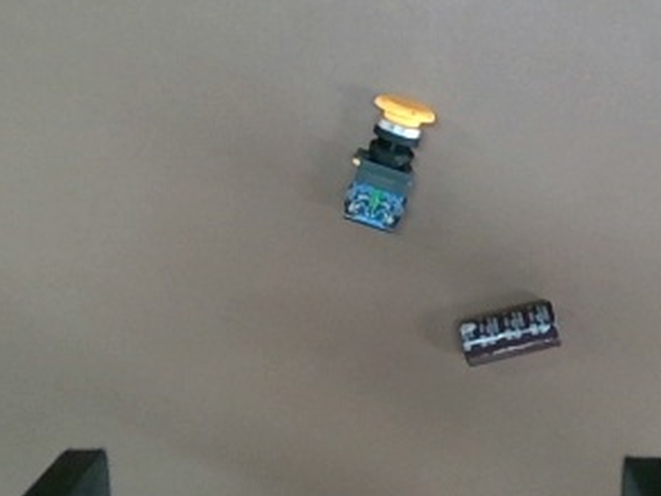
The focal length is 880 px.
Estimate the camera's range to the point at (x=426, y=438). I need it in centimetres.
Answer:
60.6
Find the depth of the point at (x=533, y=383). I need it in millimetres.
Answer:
585
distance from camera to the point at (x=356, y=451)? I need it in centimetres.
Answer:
61.6
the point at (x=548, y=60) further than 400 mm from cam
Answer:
Yep
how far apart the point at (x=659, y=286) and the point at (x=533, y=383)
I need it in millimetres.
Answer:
106
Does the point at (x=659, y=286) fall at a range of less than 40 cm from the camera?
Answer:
Nope
